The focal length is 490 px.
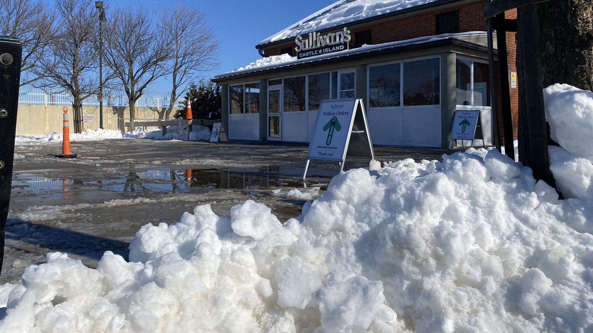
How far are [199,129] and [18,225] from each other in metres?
20.9

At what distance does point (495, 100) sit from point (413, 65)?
11.7 metres

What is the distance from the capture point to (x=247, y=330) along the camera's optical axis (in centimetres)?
212

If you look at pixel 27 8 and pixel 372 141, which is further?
pixel 27 8

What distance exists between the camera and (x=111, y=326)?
6.39ft

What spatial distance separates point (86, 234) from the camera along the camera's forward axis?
3.84 meters

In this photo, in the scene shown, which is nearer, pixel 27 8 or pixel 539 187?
pixel 539 187

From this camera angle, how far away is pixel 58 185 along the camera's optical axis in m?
6.75

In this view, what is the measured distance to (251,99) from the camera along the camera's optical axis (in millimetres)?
21297

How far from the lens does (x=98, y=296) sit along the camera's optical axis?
214 cm

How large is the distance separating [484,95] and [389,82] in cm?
290

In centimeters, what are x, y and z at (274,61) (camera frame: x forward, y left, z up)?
(2088, 95, 451)

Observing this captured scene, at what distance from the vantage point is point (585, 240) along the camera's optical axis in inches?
91.6

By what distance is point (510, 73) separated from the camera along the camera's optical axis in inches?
582

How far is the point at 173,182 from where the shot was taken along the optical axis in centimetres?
705

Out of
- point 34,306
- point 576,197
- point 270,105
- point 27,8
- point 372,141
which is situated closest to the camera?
point 34,306

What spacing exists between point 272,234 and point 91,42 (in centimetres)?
3279

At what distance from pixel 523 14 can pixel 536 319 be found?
171cm

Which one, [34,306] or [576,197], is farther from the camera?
[576,197]

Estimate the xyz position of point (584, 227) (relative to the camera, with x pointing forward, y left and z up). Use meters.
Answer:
(2.40, -1.43, -0.30)

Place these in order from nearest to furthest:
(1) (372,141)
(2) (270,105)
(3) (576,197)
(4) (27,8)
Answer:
(3) (576,197) < (1) (372,141) < (2) (270,105) < (4) (27,8)

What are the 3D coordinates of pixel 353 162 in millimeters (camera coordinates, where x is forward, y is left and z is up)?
(9844, -1155, 78)

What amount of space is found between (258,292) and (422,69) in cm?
1324
